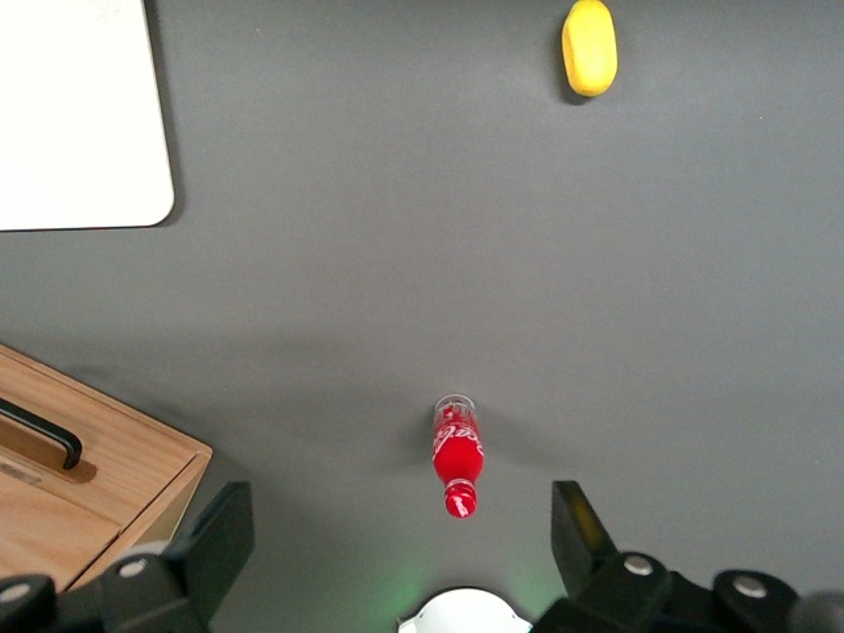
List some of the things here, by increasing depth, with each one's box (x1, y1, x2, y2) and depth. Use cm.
- yellow plastic mango: [562, 0, 617, 96]; 48.5 cm
- red soda bottle: [433, 394, 484, 518]; 50.1 cm
- wooden drawer box: [0, 346, 211, 589]; 54.0 cm
- white board: [0, 0, 174, 231]; 54.0 cm

